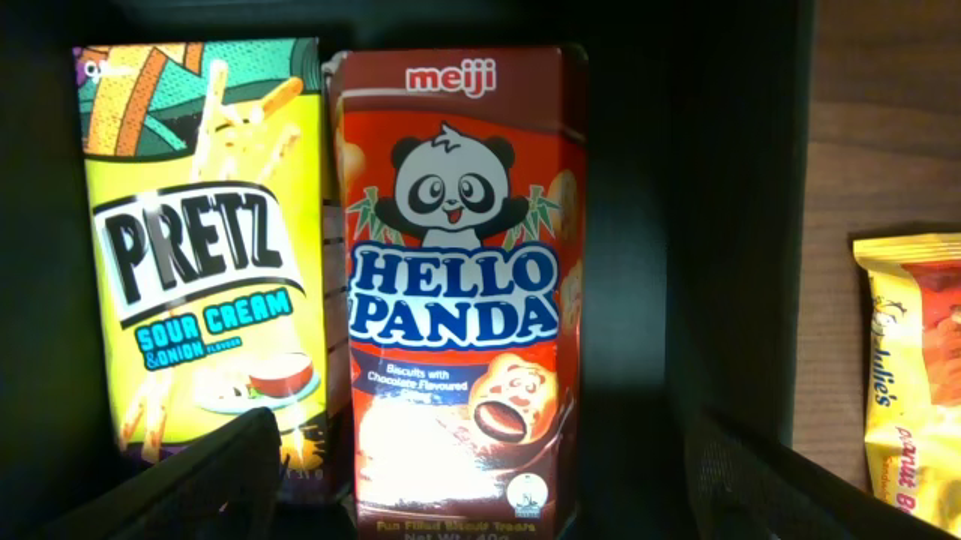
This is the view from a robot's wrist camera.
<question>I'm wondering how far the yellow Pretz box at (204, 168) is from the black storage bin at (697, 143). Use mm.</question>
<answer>149</answer>
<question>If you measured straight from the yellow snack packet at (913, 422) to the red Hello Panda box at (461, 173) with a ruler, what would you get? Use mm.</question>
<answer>168</answer>
